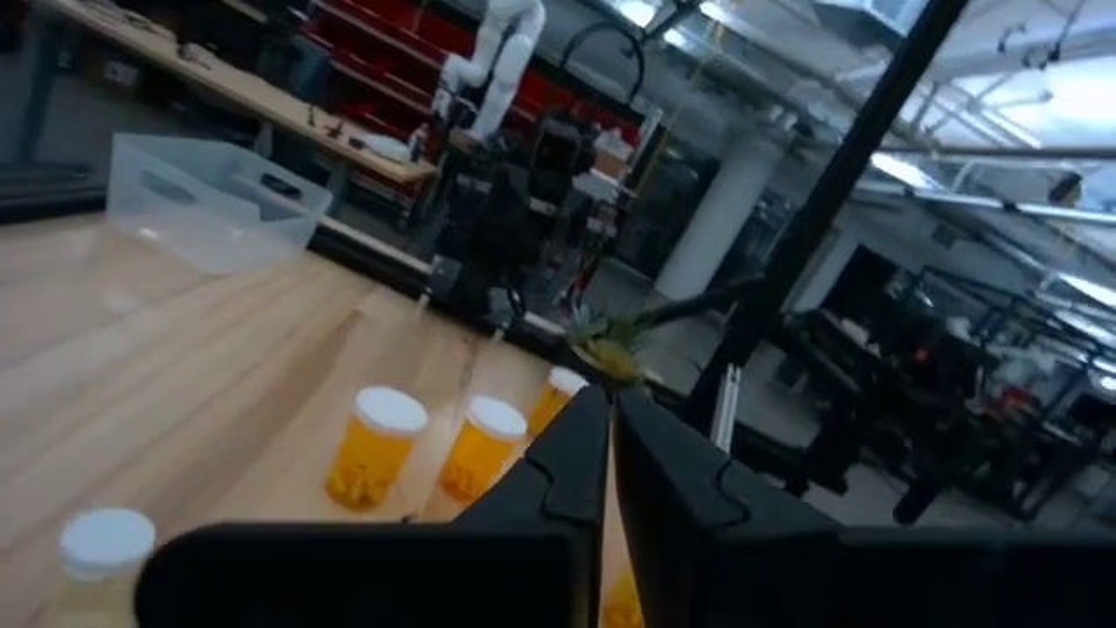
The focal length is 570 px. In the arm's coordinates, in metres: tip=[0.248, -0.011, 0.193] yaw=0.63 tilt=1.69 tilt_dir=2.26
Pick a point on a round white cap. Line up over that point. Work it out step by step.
Round white cap: at (107, 541)
Where the gripper would land: below the picture
Gap right in the picture ≈ -0.115 m
Gap up in the picture ≈ 0.071 m
Picture right, in the arm's axes = (cos(yaw), sin(yaw)) = (cos(0.63), sin(0.63)) = (0.808, 0.589)
Picture up, in the arm's axes = (-sin(yaw), cos(yaw)) = (-0.589, 0.808)
Move = gap right × picture right + gap up × picture up = -0.115 × (0.808, 0.589) + 0.071 × (-0.589, 0.808) = (-0.135, -0.010) m
New position = tip + move = (0.248, -0.011) + (-0.135, -0.010) = (0.113, -0.021) m
Distance to move = √((-0.135)² + (-0.010)²) = 0.135 m
Already lined up (within 0.02 m)? 0.135 ≥ 0.02, so no
